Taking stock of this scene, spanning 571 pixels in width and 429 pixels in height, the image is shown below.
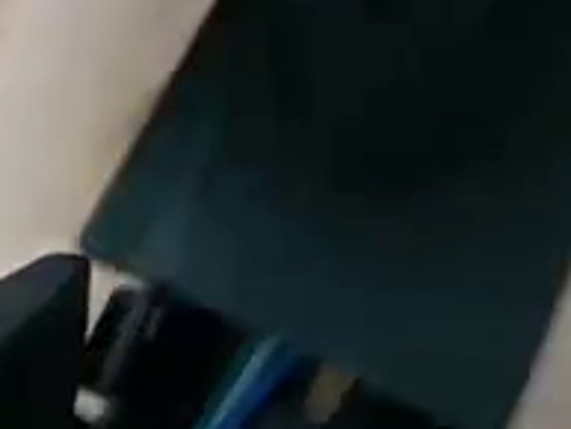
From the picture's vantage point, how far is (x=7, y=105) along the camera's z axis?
17.0cm

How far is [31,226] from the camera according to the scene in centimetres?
16.0

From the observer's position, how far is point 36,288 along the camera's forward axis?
0.096 metres

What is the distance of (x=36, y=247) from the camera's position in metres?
0.158

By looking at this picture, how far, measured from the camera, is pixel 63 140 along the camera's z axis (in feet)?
0.543

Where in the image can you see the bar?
(418, 190)
